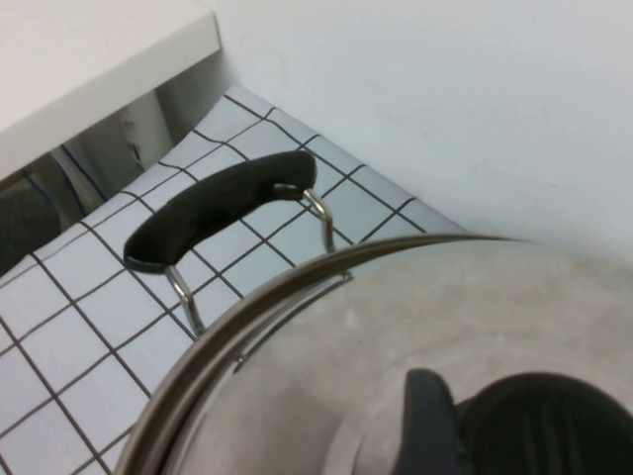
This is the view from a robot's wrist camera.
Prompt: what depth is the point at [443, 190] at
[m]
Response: Approximately 0.352 meters

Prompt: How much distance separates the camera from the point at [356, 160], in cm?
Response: Approximately 39.6 centimeters

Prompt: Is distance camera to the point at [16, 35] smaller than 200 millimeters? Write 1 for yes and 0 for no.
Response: 0

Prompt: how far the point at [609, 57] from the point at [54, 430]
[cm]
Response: Approximately 29.9 centimeters

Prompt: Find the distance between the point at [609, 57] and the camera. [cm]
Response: Approximately 23.6 centimeters

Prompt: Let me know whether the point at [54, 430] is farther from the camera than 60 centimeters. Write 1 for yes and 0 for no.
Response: 0

